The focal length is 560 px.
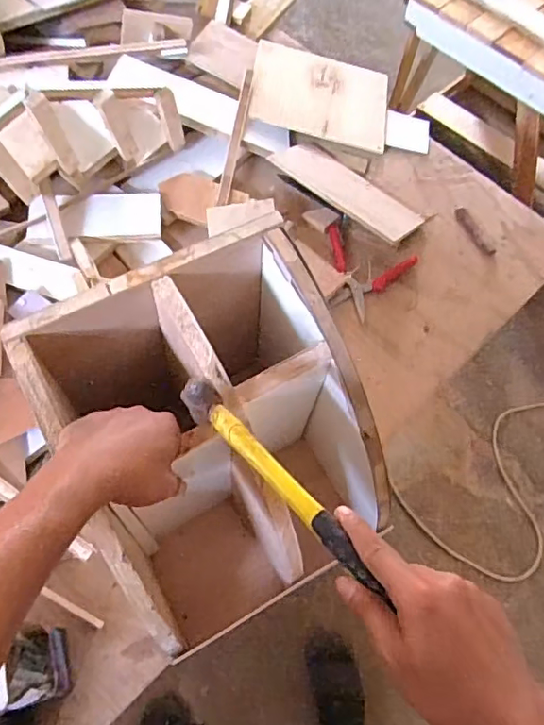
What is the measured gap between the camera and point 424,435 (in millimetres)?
1626

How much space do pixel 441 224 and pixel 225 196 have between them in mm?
383

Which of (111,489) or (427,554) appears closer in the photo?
(111,489)

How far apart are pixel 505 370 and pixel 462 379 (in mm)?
136

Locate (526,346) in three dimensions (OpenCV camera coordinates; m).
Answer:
(0.837, -0.051, 1.840)

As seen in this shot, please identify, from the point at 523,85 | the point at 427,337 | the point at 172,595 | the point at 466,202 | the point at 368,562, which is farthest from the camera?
the point at 523,85

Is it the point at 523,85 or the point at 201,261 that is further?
the point at 523,85

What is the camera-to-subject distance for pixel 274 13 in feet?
3.901

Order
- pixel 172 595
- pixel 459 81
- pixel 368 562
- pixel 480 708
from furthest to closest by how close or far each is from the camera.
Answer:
pixel 459 81
pixel 172 595
pixel 368 562
pixel 480 708

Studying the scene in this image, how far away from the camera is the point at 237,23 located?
1.160 meters

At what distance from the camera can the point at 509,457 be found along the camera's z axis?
164.4cm

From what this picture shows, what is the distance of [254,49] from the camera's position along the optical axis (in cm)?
110.8

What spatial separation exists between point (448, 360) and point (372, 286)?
0.171m

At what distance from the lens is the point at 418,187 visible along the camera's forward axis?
3.372 feet

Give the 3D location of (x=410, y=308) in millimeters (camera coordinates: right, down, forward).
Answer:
(224, -88, 907)

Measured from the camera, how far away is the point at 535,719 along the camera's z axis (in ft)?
1.070

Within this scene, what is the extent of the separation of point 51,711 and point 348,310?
2.177 feet

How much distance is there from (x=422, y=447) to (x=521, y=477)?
11.81 inches

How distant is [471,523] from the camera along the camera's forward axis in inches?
60.63

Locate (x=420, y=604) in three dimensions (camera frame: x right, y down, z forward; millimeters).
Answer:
(92, 150, 347)

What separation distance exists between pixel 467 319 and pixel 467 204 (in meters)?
0.252

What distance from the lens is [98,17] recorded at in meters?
1.097

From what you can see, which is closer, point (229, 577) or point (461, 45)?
point (229, 577)
